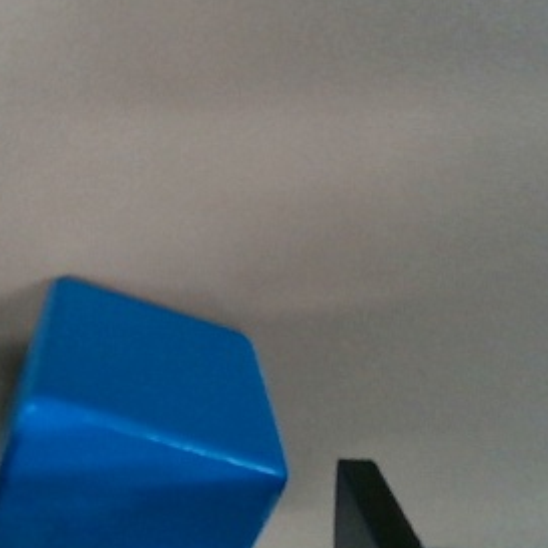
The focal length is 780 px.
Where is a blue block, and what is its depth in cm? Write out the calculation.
Position in the image: (137, 468)
Opposite edges: (5, 440), (264, 519)
Size in the image = √((264 - 5)² + (519 - 440)²) = 271 px
Real size ≈ 4.8 cm
Depth = focal length · real size / size in the image = 780 · 4.8 / 271 = 13.8 cm
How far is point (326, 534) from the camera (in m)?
0.203
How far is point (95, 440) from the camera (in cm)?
13.1
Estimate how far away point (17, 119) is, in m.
0.163
